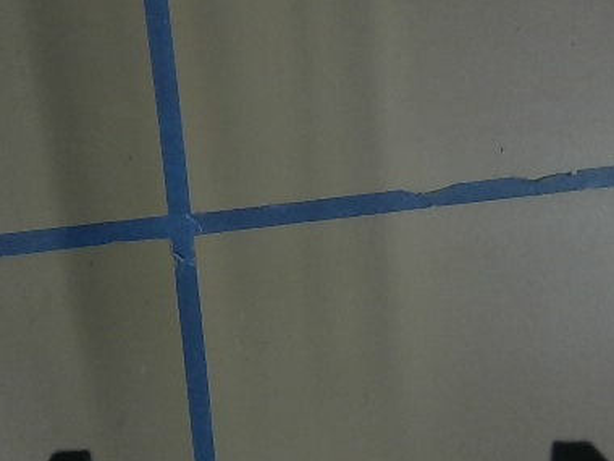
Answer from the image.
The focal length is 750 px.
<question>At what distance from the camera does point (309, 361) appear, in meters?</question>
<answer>0.360</answer>
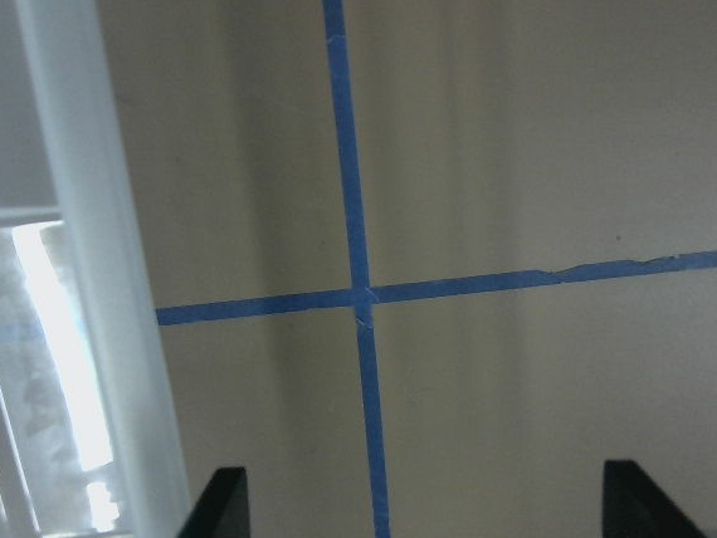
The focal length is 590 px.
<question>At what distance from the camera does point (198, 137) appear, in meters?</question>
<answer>0.302</answer>
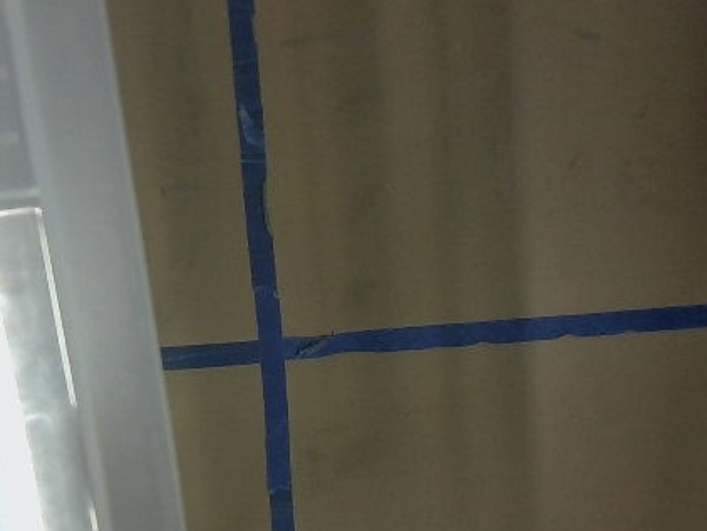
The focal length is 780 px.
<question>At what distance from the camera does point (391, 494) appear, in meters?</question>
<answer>0.335</answer>
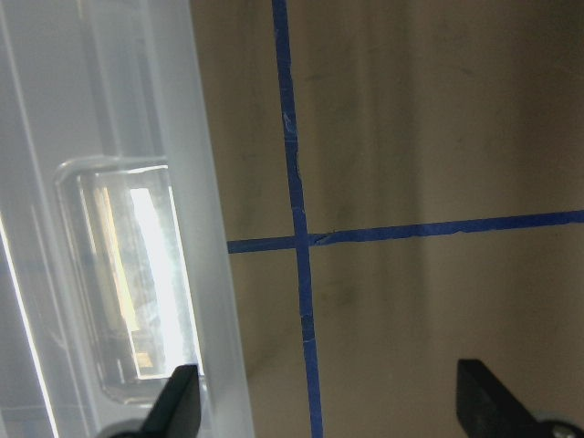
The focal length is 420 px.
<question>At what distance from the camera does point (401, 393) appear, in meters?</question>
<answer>0.360</answer>
